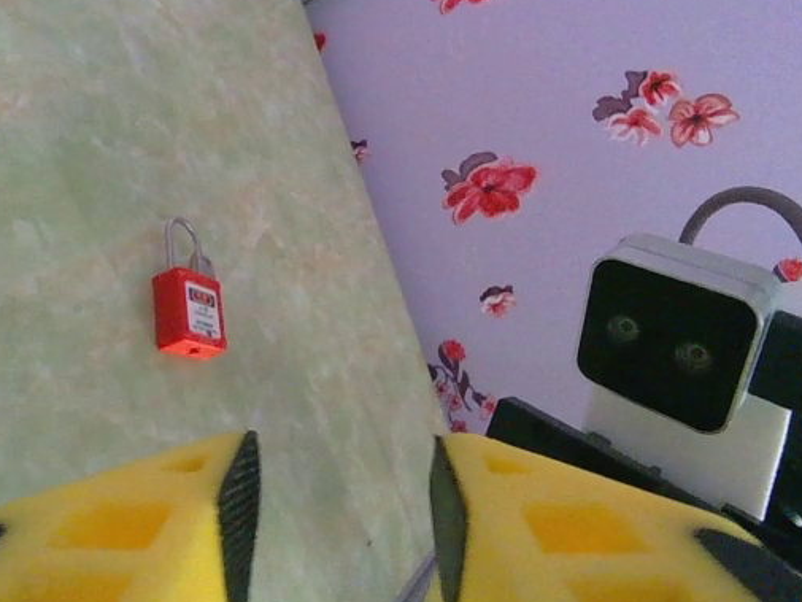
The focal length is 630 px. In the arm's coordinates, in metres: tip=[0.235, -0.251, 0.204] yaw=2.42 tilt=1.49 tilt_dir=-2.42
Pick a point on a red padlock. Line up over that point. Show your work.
Red padlock: pixel (191, 310)
Going straight down, the gripper lands: left of the image
Error right in the image ≈ 0.099 m
Error up in the image ≈ 0.189 m
Image right, in the arm's axes = (cos(yaw), sin(yaw)) = (cos(2.42), sin(2.42)) = (-0.751, 0.661)
Image up, in the arm's axes = (-sin(yaw), cos(yaw)) = (-0.661, -0.751)
Move = error right × image right + error up × image up = 0.099 × (-0.751, 0.661) + 0.189 × (-0.661, -0.751) = (-0.199, -0.076) m
New position = tip + move = (0.235, -0.251) + (-0.199, -0.076) = (0.036, -0.327) m
Length of the move = √((-0.199)² + (-0.076)²) = 0.213 m
Lined up before the move (within 0.02 m)? 0.213 ≥ 0.02, so no
